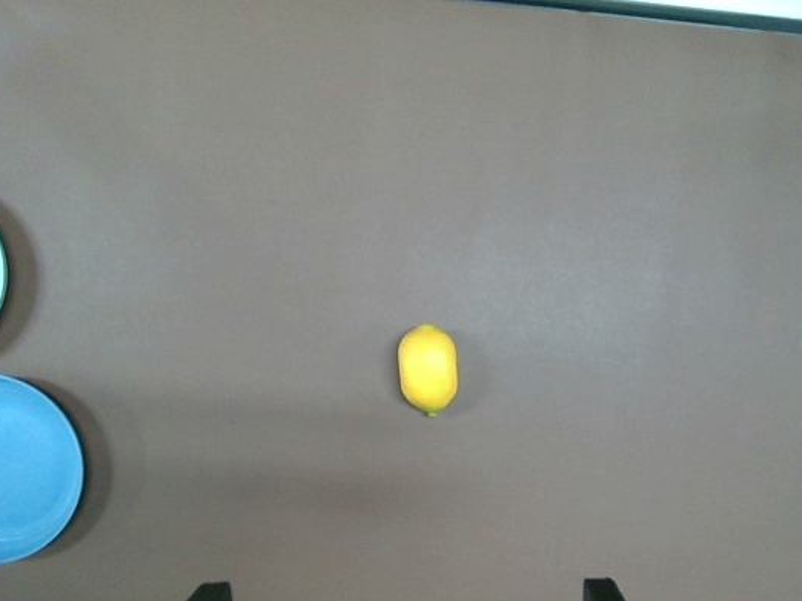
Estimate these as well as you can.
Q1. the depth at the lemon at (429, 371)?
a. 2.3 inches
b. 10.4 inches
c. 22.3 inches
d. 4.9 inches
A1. c

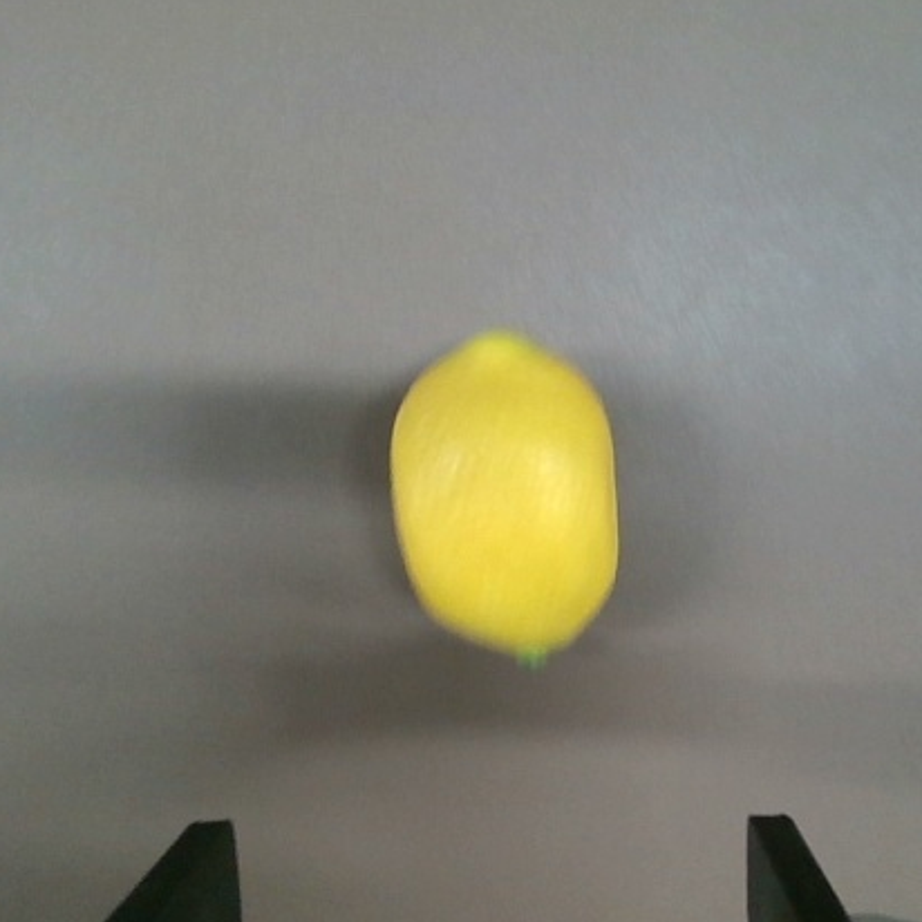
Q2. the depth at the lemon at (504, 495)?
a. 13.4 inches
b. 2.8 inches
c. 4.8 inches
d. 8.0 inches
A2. d

